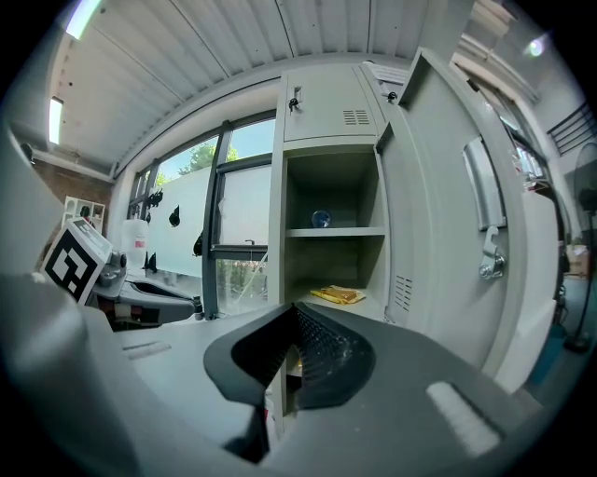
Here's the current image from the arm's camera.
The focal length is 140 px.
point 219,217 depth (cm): 124
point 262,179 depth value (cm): 118
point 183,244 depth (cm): 135
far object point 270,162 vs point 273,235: point 270,162
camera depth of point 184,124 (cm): 118
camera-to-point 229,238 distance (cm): 120
